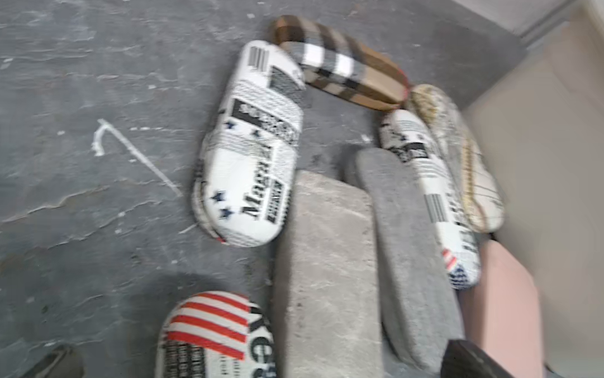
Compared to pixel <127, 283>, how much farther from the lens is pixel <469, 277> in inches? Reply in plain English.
About 4.8 inches.
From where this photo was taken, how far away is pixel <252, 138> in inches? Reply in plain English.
9.9 inches.
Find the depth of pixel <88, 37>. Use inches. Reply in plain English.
About 9.7 inches from the camera.
